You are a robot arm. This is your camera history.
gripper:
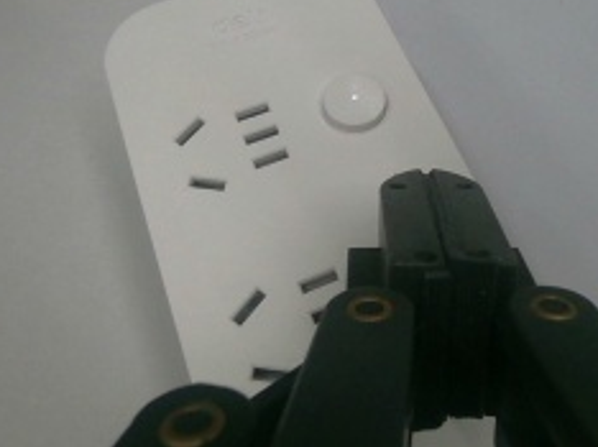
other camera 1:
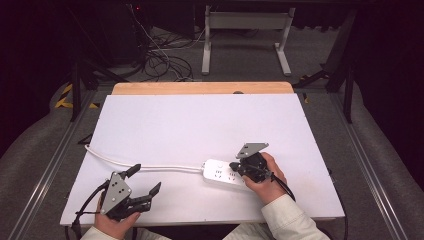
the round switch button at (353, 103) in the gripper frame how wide around 15 millimetres
